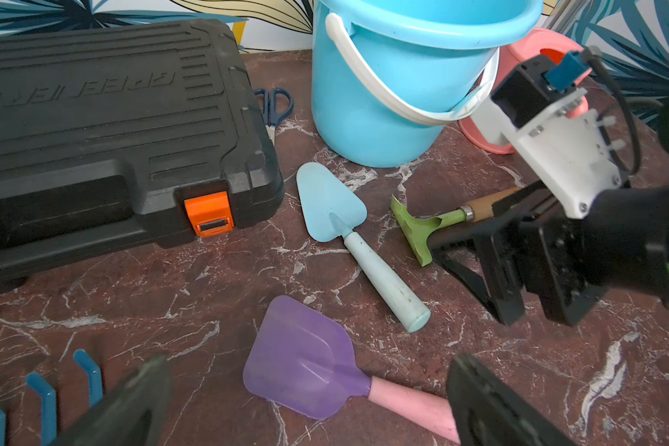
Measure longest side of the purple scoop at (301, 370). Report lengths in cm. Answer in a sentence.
My estimate is 10.0 centimeters.

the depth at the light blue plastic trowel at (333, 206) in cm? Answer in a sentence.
I'd say 33.5 centimeters.

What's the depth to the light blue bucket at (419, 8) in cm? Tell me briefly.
Roughly 36.1 centimeters from the viewpoint.

